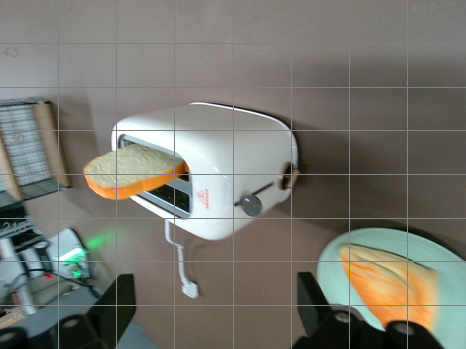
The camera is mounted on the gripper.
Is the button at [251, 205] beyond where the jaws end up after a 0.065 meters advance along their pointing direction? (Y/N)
Y

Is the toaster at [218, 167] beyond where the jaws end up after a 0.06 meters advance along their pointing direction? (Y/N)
Y

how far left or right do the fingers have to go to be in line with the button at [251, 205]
0.025 meters to the right

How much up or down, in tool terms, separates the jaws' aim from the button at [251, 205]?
0.005 meters up

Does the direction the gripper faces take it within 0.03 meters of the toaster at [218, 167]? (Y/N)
N

